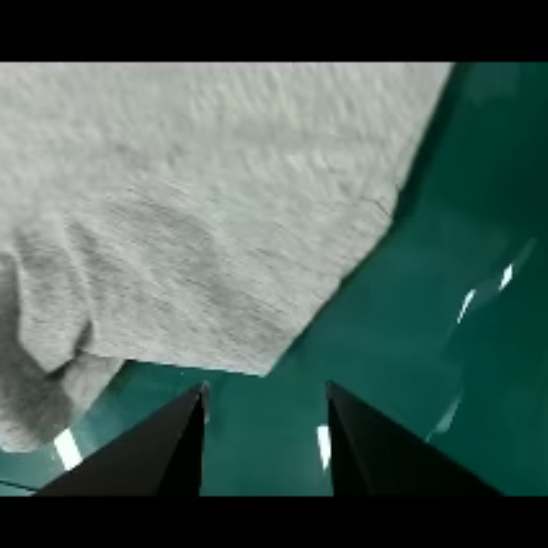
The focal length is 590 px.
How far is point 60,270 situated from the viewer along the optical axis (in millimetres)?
305

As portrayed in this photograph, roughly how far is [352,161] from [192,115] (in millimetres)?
69

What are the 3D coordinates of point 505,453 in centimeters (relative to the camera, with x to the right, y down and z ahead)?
(10.4, 8.1, 27.0)

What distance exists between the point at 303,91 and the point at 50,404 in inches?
9.12

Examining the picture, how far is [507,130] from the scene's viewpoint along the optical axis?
0.697 ft

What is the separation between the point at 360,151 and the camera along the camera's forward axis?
0.749ft

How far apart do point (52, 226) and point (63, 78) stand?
0.07 metres

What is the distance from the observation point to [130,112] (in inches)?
10.05

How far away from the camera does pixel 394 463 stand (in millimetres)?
114

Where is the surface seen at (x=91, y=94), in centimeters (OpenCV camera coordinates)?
(-7.9, -7.8, 25.8)

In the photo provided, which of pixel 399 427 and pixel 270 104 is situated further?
pixel 270 104

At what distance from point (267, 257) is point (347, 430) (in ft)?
0.43

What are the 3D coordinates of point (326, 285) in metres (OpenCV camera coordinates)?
(0.023, 0.005, 0.257)

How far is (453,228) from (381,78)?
6.2cm

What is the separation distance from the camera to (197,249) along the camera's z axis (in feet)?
0.88

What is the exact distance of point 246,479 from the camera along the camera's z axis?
1.099 ft

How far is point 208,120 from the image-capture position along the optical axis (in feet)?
0.80

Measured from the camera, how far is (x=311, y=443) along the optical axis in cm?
30.6

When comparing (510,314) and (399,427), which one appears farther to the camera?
(510,314)

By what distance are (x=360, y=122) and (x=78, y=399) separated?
0.736 ft

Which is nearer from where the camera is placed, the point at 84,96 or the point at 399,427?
the point at 399,427
